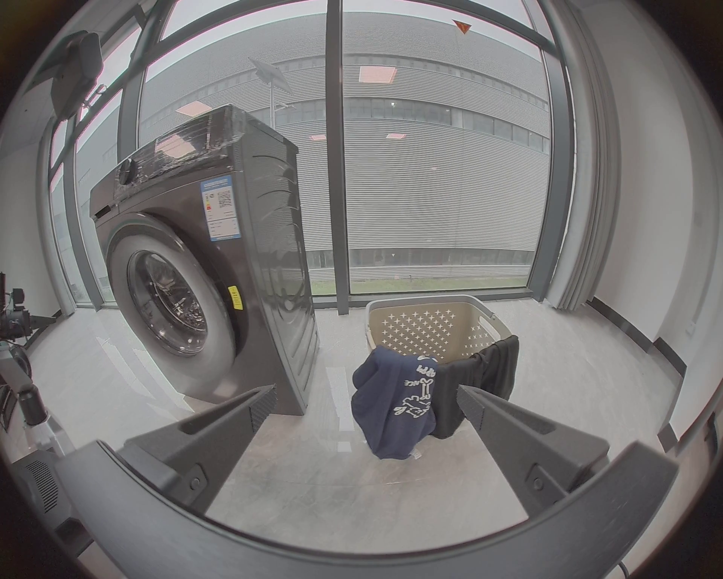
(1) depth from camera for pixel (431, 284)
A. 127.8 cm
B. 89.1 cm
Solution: A
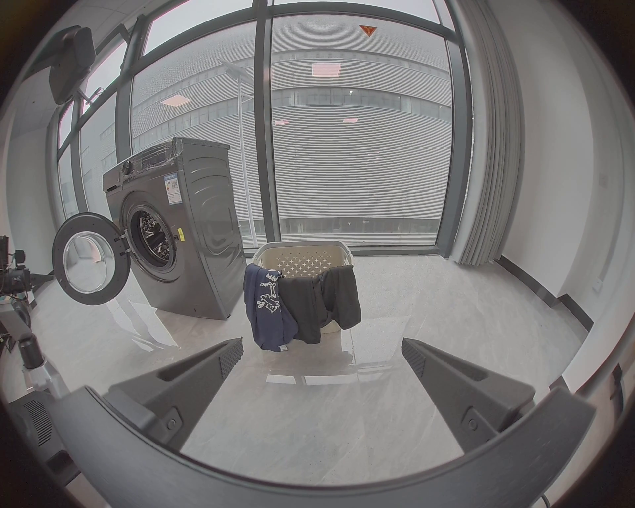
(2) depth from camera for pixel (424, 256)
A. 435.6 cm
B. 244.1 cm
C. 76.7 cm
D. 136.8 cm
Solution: D
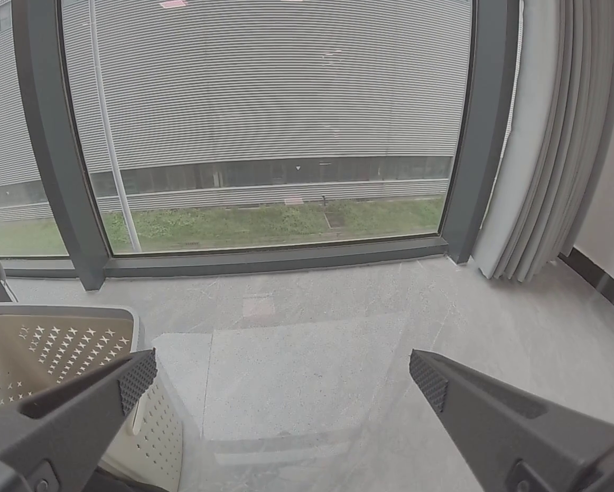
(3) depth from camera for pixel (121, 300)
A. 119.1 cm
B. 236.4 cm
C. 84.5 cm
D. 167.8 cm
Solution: C
